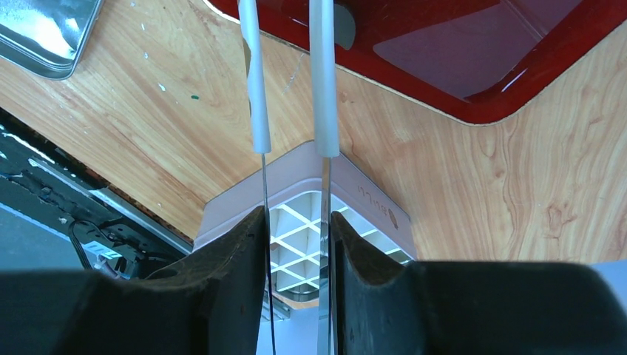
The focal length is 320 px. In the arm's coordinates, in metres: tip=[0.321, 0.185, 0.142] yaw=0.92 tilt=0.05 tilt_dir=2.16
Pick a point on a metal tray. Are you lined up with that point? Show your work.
Metal tray: pixel (46, 26)
Going straight down, the gripper lands at: (300, 74)
Gap right in the image ≈ -0.164 m
Gap up in the image ≈ 0.039 m
Image right, in the arm's axes = (cos(yaw), sin(yaw)) = (cos(0.92), sin(0.92)) = (0.606, 0.796)
Image up, in the arm's axes = (-sin(yaw), cos(yaw)) = (-0.796, 0.606)
Move = gap right · image right + gap up · image up = -0.164 · (0.606, 0.796) + 0.039 · (-0.796, 0.606) = (-0.130, -0.107) m
Target = tip + move = (0.321, 0.185) + (-0.130, -0.107) = (0.191, 0.078) m
Distance to move = √((-0.130)² + (-0.107)²) = 0.168 m
Lined up (within 0.02 m)? 0.168 ≥ 0.02, so no
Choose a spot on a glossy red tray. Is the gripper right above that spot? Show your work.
Glossy red tray: pixel (469, 55)
Going straight down, the gripper lands at: (300, 74)
Gap right in the image ≈ 0.118 m
Gap up in the image ≈ 0.017 m
Image right, in the arm's axes = (cos(yaw), sin(yaw)) = (cos(0.92), sin(0.92)) = (0.606, 0.796)
Image up, in the arm's axes = (-sin(yaw), cos(yaw)) = (-0.796, 0.606)
Move = gap right · image right + gap up · image up = 0.118 · (0.606, 0.796) + 0.017 · (-0.796, 0.606) = (0.058, 0.104) m
Target = tip + move = (0.321, 0.185) + (0.058, 0.104) = (0.379, 0.289) m
Distance to move = √(0.058² + 0.104²) = 0.119 m
Lined up (within 0.02 m)? 0.119 ≥ 0.02, so no
